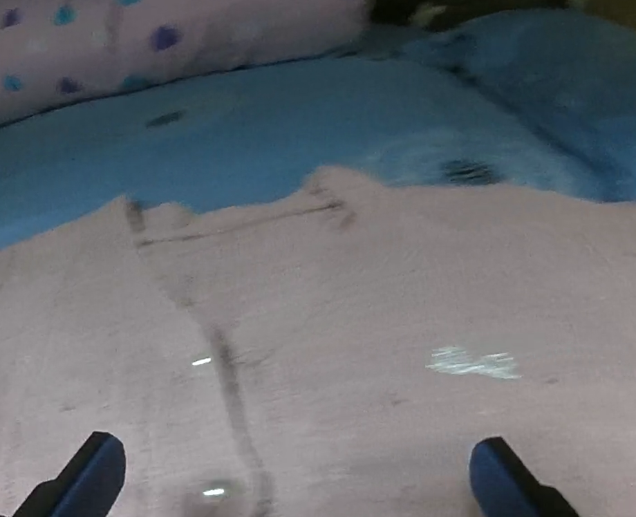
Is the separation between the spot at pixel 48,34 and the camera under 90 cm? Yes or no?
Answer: Yes.
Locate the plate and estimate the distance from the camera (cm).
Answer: I'd need a view that shows the plate, and this one doesn't.
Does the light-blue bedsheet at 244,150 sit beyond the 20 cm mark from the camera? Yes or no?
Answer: Yes.
